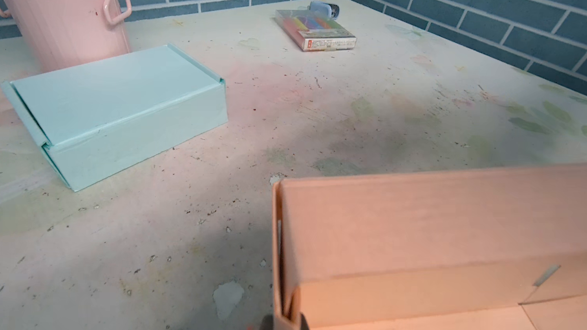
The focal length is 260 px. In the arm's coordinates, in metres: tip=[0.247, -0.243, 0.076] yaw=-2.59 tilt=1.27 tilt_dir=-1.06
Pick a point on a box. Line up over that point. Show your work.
Box: pixel (104, 112)
Where the gripper would land: (279, 326)
Offset right in the image ≈ -0.137 m
Offset up in the image ≈ 0.153 m
Image right, in the arm's axes = (cos(yaw), sin(yaw)) = (cos(-2.59), sin(-2.59)) = (-0.852, -0.524)
Image up, in the arm's axes = (-sin(yaw), cos(yaw)) = (0.524, -0.852)
Move = offset right × image right + offset up × image up = -0.137 × (-0.852, -0.524) + 0.153 × (0.524, -0.852) = (0.197, -0.059) m
Target = tip + move = (0.247, -0.243) + (0.197, -0.059) = (0.444, -0.302) m
Distance to move = √(0.197² + (-0.059)²) = 0.206 m
Already lined up (within 0.02 m)? 0.206 ≥ 0.02, so no
